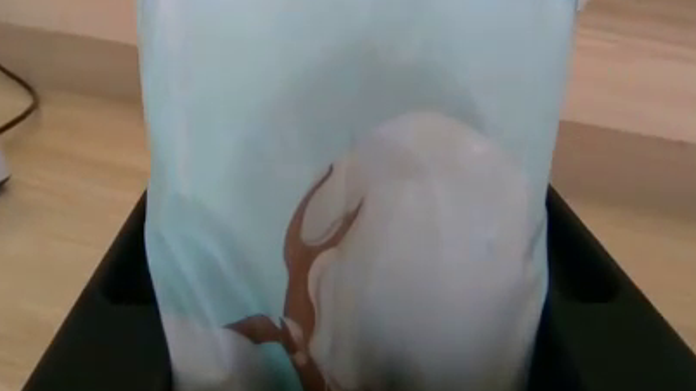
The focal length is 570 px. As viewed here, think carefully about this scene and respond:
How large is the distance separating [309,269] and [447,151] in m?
0.022

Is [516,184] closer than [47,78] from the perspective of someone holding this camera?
Yes

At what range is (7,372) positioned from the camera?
25.6cm

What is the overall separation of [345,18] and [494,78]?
19 millimetres

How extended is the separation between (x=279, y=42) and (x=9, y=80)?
1.780ft

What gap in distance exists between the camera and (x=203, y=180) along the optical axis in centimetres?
7.1

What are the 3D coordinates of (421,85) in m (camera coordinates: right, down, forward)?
(0.009, -0.013, 0.068)

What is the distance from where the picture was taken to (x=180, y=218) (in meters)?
0.073

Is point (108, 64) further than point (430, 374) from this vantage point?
Yes

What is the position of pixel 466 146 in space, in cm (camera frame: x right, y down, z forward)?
(1.4, -0.6, 7.0)

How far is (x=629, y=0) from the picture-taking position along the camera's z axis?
1.526ft

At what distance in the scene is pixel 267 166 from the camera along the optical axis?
0.227 ft

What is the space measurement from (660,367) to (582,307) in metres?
0.011

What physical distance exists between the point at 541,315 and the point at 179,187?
5.3 centimetres

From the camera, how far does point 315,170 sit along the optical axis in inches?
2.73

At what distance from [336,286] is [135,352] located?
28 mm

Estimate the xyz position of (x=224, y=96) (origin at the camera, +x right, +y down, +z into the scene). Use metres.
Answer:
(-0.015, -0.012, 0.068)

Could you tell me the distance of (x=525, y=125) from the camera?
7.2 centimetres

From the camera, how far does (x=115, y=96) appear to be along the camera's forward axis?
496 millimetres

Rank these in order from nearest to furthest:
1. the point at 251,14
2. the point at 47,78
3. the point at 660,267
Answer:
the point at 251,14 < the point at 660,267 < the point at 47,78

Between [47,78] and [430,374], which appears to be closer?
[430,374]

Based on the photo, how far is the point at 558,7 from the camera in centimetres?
7.1

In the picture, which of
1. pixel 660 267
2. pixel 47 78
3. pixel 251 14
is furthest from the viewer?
pixel 47 78
